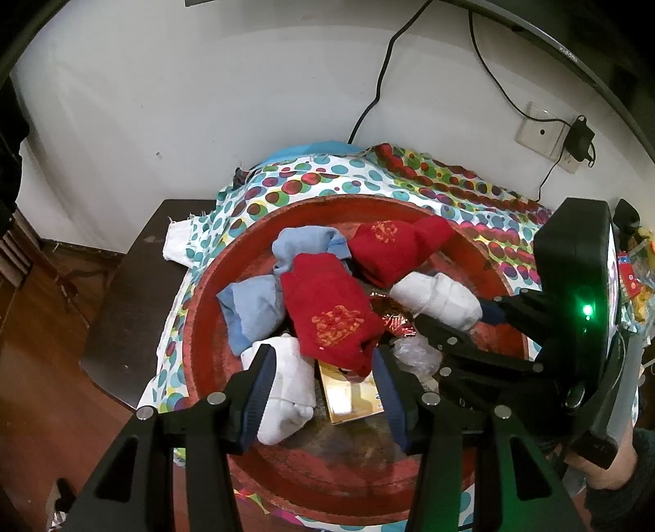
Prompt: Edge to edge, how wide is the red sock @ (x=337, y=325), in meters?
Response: 0.058 meters

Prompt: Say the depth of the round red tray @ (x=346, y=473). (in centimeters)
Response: 16.5 centimeters

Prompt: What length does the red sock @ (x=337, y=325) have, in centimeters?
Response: 10.4 centimeters

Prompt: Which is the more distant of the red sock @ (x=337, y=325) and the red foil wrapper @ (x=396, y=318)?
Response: the red foil wrapper

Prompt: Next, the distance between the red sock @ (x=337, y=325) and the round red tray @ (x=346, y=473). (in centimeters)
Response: 13.3 centimeters

